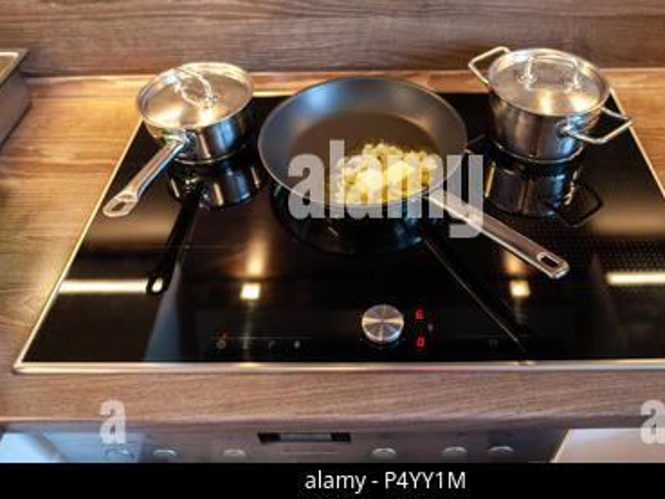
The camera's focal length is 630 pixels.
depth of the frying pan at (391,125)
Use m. 0.916 m.
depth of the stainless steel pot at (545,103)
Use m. 0.806 m.
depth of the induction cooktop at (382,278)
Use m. 0.731 m.
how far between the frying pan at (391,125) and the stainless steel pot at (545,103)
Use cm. 22.6 cm.
